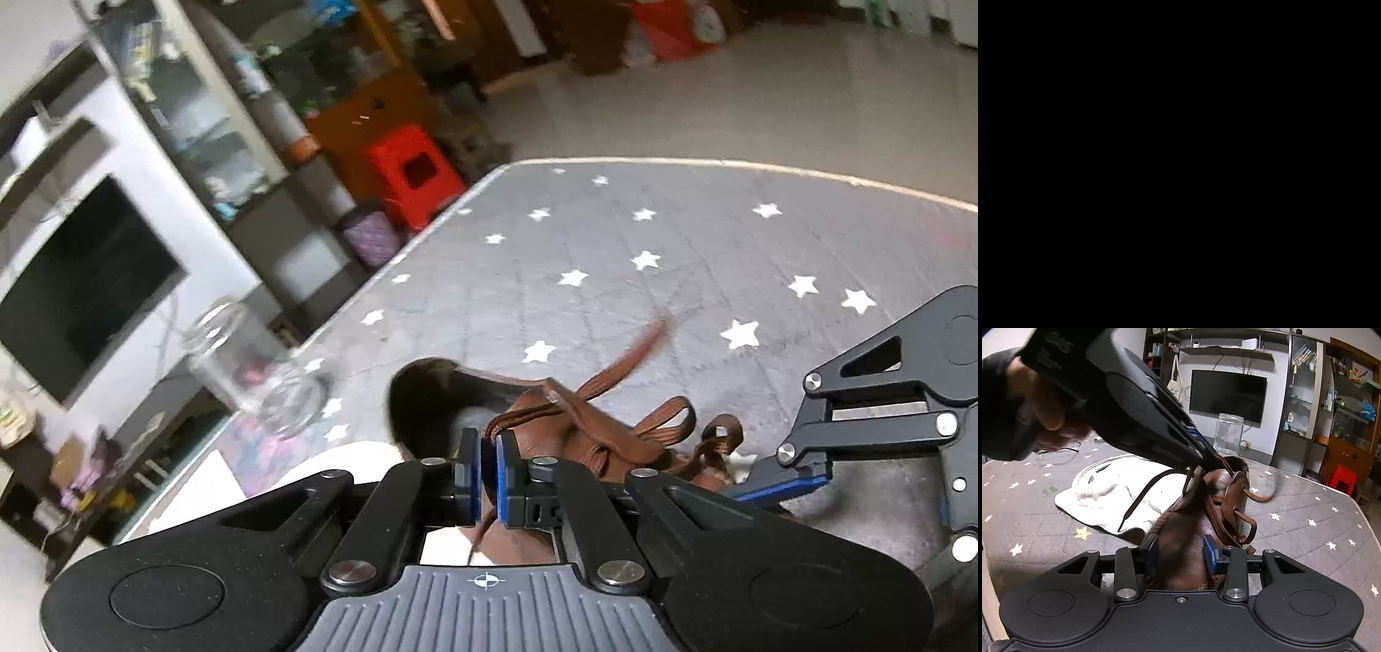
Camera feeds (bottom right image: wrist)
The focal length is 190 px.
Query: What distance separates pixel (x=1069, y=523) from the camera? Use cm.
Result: 22.9
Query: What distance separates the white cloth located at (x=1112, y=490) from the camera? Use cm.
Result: 31.8
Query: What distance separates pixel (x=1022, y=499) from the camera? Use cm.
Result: 25.5
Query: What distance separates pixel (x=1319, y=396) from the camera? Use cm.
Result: 124.5
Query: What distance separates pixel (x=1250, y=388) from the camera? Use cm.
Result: 187.4
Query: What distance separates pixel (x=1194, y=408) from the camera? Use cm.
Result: 235.5
